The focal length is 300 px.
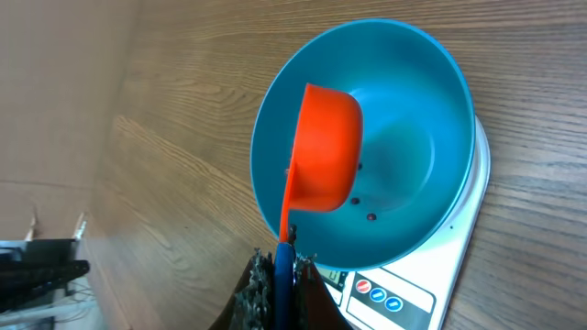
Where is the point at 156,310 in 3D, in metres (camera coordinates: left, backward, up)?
(0.235, -0.516, -0.256)

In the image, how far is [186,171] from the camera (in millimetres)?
514

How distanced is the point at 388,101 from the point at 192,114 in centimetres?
38.7

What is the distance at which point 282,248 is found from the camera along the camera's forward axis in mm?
88

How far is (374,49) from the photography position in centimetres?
21.4

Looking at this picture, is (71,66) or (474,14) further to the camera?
(71,66)

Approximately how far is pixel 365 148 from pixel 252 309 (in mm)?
215

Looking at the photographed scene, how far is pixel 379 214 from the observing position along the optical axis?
24.8 cm

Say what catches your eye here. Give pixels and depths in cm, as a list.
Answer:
- bowl (414, 137): 23.3 cm
- scoop (323, 157): 12.5 cm

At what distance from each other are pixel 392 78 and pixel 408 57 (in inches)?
1.28

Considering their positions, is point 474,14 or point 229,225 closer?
point 474,14

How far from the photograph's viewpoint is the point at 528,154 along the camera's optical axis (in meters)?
0.21

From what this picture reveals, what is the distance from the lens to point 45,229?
79.1 cm

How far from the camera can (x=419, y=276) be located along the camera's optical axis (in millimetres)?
227

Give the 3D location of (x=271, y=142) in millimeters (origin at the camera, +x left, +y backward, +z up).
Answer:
(17, -262, 19)

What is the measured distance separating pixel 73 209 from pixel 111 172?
201 millimetres

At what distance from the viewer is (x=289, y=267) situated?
0.268 feet

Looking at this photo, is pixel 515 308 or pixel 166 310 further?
pixel 166 310
